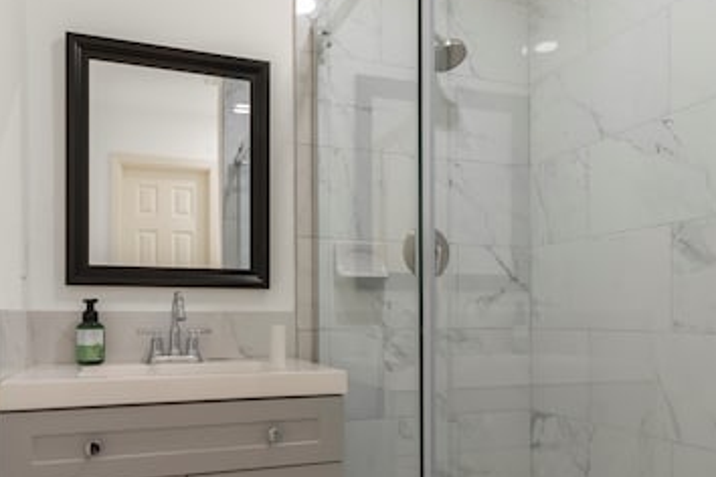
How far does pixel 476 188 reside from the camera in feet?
4.84

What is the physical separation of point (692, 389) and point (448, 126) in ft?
2.52

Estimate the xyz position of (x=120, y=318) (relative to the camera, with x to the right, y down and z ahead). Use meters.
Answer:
(-0.72, 0.24, 1.79)

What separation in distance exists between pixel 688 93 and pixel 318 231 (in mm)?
1112

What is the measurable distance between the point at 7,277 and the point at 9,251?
0.22 feet

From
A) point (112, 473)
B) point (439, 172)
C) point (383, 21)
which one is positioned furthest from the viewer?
point (383, 21)

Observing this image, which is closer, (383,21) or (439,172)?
(439,172)

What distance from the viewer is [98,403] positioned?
4.17 ft

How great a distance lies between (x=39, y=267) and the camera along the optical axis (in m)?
1.72

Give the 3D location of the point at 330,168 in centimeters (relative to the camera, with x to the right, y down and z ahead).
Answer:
(-9, -22, 200)

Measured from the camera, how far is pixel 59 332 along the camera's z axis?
172cm

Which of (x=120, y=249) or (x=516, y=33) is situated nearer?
(x=516, y=33)

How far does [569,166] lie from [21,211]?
1.43m

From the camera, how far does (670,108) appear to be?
130cm

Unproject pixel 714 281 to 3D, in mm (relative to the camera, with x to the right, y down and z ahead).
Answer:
(657, 86, 1175)

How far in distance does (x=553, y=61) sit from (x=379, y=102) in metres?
0.48

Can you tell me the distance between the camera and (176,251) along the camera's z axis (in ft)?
6.15

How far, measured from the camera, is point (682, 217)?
1252 mm

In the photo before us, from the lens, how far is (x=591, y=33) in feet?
4.74

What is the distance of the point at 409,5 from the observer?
163cm

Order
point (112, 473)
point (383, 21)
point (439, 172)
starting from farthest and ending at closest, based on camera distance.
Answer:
point (383, 21) > point (439, 172) > point (112, 473)

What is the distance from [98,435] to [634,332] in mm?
1165

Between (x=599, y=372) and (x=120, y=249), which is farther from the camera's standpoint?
(x=120, y=249)
